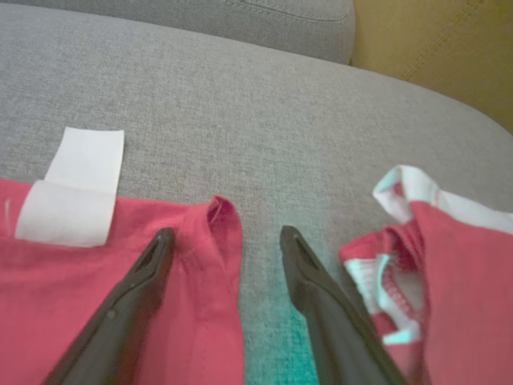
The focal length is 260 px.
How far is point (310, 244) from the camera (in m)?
0.115
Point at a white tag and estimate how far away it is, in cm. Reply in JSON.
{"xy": [78, 193], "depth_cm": 9.7}
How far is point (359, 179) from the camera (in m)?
0.141
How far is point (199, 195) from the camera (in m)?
0.114
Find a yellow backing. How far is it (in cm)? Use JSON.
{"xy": [457, 54], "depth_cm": 28.1}
